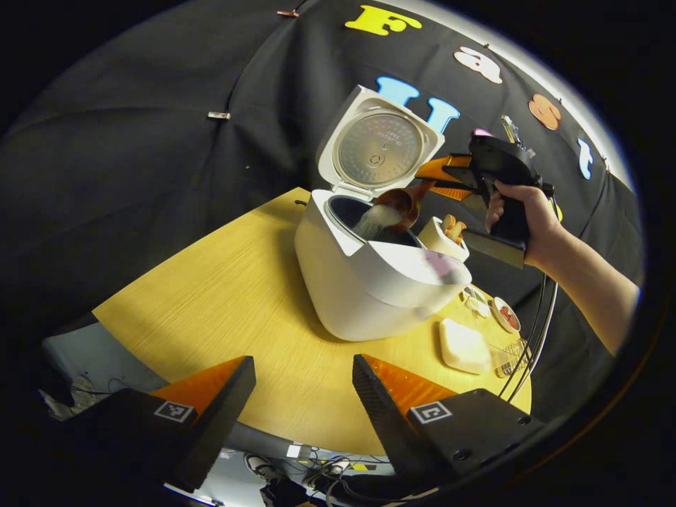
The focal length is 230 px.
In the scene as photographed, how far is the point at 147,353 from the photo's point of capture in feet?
0.575

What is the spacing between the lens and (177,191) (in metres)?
0.639

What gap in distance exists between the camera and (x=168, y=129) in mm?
445

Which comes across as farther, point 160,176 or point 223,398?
point 160,176

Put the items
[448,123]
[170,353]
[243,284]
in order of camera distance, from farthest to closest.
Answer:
[448,123] > [243,284] > [170,353]

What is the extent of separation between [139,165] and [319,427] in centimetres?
82.6

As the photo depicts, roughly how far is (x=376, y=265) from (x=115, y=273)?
84.8 centimetres

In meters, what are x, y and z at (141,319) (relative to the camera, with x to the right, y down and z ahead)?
(-0.261, 0.102, 0.204)

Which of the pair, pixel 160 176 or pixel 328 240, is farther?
pixel 160 176

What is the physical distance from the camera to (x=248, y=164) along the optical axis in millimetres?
782

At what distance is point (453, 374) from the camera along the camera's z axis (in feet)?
1.268

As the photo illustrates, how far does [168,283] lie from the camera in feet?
0.898

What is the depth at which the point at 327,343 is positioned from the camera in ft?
1.103

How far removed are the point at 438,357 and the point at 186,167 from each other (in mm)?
998

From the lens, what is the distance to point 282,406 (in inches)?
8.46

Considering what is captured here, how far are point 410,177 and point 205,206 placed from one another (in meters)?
0.795

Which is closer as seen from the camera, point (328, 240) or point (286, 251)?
point (328, 240)

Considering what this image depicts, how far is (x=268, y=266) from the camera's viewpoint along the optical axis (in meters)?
0.417

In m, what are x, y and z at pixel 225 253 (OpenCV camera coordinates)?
(-0.211, 0.000, 0.388)

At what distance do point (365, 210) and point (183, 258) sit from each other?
386mm

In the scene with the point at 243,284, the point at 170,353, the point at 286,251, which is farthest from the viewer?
the point at 286,251

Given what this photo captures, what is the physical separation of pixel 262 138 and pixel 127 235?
25.26 inches

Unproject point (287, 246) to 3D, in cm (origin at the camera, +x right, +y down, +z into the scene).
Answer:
(-11.2, -1.7, 49.5)
